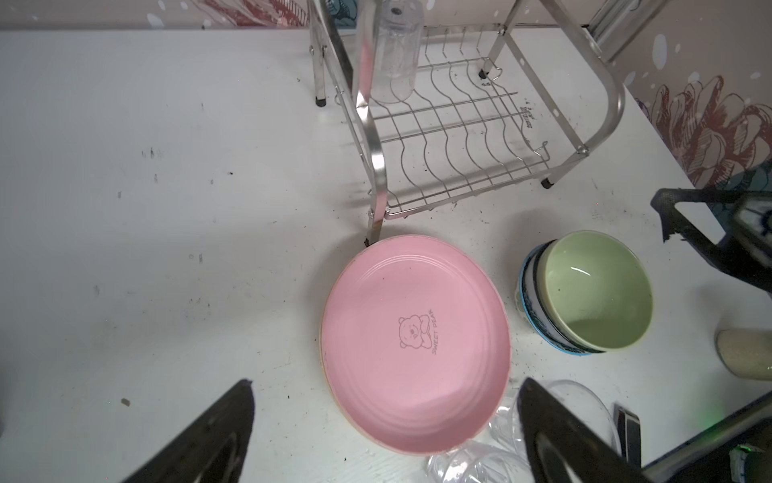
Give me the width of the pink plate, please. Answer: 20.0 centimeters
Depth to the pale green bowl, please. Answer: 31.8 centimeters
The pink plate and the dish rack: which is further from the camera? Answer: the dish rack
